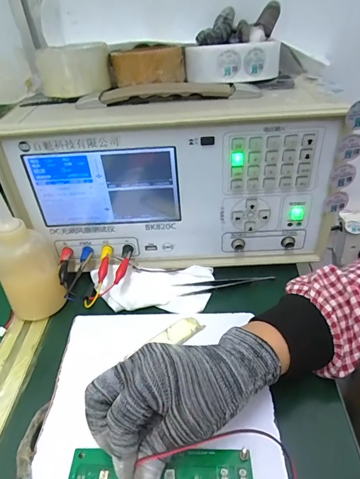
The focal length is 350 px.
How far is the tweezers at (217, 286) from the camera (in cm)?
41.3
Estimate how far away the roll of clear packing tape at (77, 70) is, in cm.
39.9
